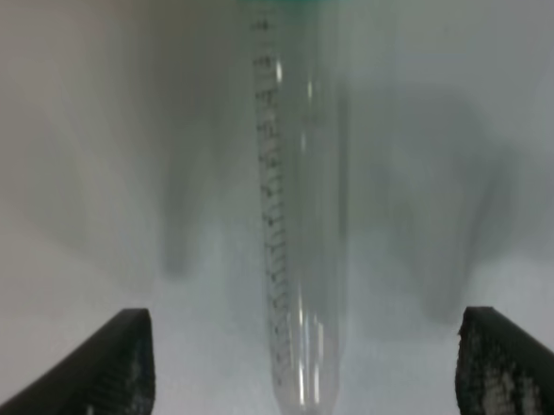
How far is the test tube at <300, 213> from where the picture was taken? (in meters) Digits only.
0.140
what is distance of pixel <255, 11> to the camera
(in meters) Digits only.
0.128
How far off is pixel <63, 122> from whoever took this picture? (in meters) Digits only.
0.139
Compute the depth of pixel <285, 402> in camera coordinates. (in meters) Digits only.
0.156
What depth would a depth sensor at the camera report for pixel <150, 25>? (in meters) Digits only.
0.131
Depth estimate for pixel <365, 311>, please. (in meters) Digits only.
0.147
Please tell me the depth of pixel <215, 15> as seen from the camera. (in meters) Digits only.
0.129
